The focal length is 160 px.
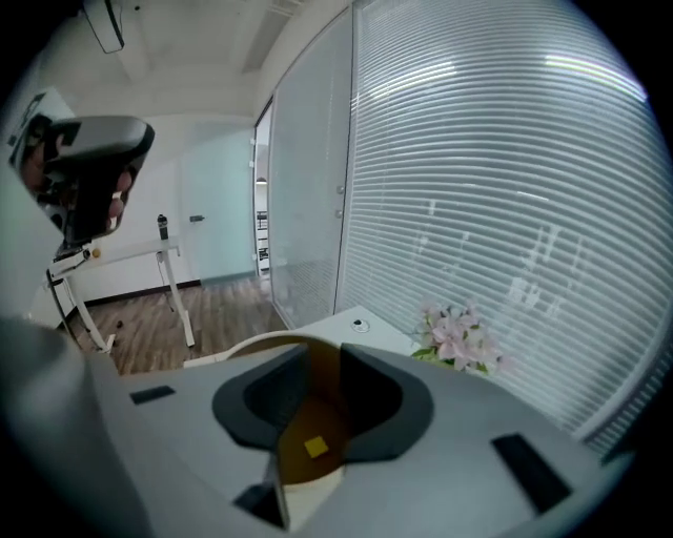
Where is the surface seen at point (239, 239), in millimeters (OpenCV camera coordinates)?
(-1345, -398, 2050)

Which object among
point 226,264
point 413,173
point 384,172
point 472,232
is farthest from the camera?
point 226,264

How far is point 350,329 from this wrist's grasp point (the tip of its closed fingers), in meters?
0.406

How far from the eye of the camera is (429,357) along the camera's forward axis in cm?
28.6

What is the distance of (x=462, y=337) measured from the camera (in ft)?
0.750

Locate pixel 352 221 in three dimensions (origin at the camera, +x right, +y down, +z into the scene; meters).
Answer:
(0.073, -0.179, 0.602)

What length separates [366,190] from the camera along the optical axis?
0.524 meters

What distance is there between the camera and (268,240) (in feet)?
4.860

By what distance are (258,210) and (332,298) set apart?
2083mm

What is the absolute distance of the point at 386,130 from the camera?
1.332 feet

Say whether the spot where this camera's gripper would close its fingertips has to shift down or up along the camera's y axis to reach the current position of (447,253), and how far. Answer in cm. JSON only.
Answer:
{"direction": "up", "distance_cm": 8.7}

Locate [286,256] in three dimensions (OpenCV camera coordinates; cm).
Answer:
(-35.3, -7.5, 115.5)

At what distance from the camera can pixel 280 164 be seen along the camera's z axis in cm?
104.0

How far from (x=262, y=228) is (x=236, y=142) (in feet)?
4.269

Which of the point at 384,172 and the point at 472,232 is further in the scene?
the point at 384,172

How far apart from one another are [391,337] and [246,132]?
2.669m

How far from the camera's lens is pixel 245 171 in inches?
70.48

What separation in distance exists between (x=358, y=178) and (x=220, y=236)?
2132 mm

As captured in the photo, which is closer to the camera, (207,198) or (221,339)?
(221,339)

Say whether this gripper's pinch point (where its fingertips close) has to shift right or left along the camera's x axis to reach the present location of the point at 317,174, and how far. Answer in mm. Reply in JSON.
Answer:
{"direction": "left", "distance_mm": 75}

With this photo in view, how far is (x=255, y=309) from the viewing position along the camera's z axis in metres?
1.572

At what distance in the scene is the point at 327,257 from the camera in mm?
745

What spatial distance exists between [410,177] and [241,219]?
2.225 m

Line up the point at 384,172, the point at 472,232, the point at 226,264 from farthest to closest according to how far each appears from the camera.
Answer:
the point at 226,264 → the point at 384,172 → the point at 472,232

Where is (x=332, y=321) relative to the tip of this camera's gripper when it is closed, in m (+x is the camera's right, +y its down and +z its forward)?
(0.003, 0.128, 0.409)

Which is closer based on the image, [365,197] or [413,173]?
[413,173]

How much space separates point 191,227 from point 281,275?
1553mm
